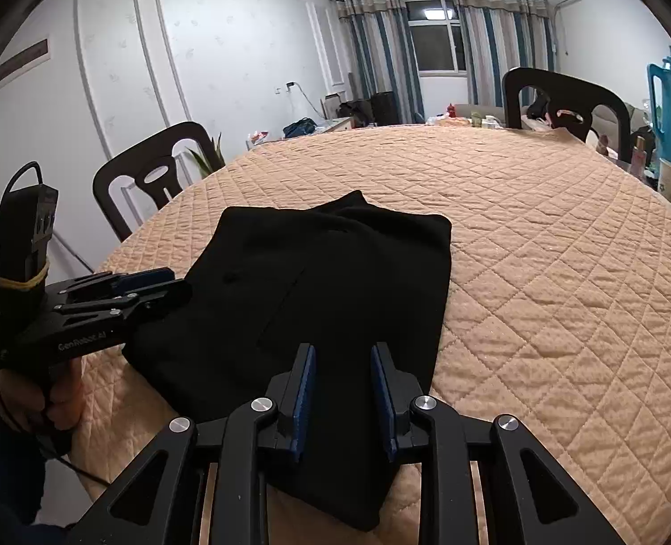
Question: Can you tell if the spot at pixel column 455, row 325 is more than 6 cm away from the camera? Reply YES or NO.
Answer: YES.

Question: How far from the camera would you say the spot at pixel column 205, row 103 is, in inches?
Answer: 59.7 in.

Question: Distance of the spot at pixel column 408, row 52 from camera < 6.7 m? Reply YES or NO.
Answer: YES.

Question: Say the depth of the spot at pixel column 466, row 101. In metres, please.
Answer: 3.187 m.

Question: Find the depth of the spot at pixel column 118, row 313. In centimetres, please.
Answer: 12.1 cm.

